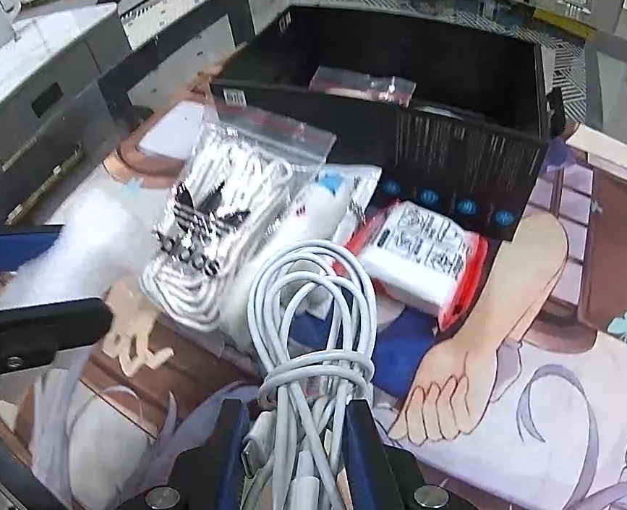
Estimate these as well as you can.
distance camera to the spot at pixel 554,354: 0.191 m
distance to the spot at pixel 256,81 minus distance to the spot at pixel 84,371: 0.053 m
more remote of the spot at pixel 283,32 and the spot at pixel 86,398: the spot at pixel 283,32
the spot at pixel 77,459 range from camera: 0.176 m
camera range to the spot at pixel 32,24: 0.896 m
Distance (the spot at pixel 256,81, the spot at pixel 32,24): 1.087 m
